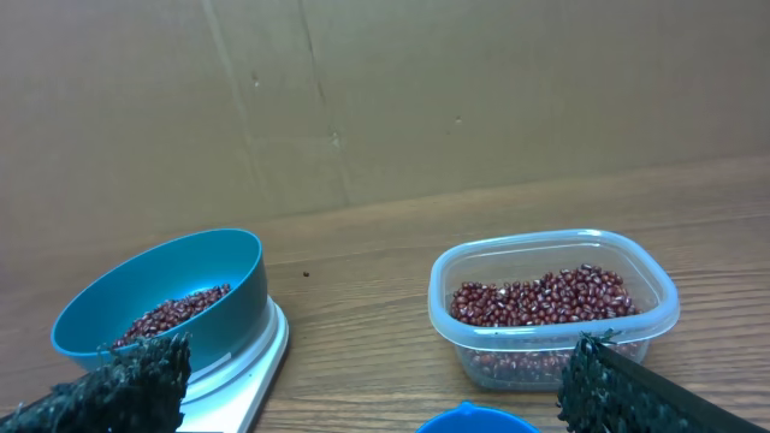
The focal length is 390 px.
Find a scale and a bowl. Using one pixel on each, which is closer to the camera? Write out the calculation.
Scale: at (229, 386), depth ≈ 31.1 cm
Bowl: at (514, 356), depth ≈ 25.0 cm
Depths: 25.0 < 31.1
Closer: bowl
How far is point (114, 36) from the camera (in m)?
0.577
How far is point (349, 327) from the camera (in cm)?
38.2
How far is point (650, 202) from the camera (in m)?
0.469
